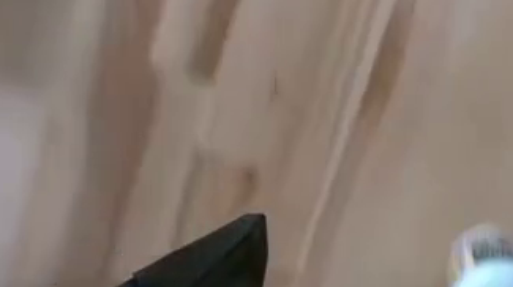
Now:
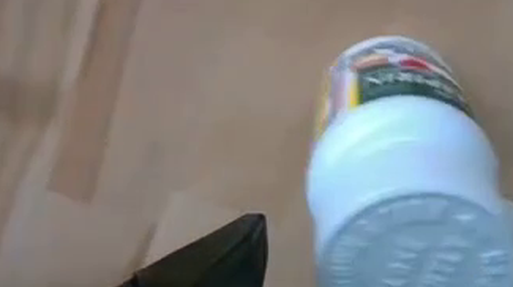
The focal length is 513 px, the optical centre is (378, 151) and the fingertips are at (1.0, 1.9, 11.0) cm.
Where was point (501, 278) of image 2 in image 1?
out of view
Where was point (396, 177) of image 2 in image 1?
out of view
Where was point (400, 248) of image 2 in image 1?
out of view
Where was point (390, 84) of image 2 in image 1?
[490, 250]
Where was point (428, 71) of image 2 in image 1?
[509, 243]
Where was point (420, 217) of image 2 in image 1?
out of view
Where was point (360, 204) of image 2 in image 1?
out of view
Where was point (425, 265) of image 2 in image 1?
out of view
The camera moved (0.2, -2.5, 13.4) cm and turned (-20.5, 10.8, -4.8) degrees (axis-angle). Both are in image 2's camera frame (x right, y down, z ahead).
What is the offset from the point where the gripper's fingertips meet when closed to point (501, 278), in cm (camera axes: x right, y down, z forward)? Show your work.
In image 1: out of view, so can't triangulate
Estimated depth ~ 13.1 cm
Right of the camera = (x - centre x) * depth / focal length = (501 - 378) * 13.1 / 513 = 3.1 cm
Down from the camera = (y - centre y) * depth / focal length = (278 - 151) * 13.1 / 513 = 3.2 cm
Offset = (right, down, depth) - fingertips = (3.1, 3.2, 13.1) - (1.0, 1.9, 11.0) = (2.1, 1.3, 2.1) cm
Between the fingers? no
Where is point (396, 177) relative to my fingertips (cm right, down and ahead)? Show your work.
In image 1: out of view, so can't triangulate
Estimated depth ~ 12.2 cm
Right of the camera = (x - centre x) * depth / focal length = (396 - 378) * 12.2 / 513 = 0.4 cm
Down from the camera = (y - centre y) * depth / focal length = (177 - 151) * 12.2 / 513 = 0.6 cm
Offset = (right, down, depth) - fingertips = (0.4, 0.6, 12.2) - (1.0, 1.9, 11.0) = (-0.6, -1.3, 1.2) cm
Between the fingers? no
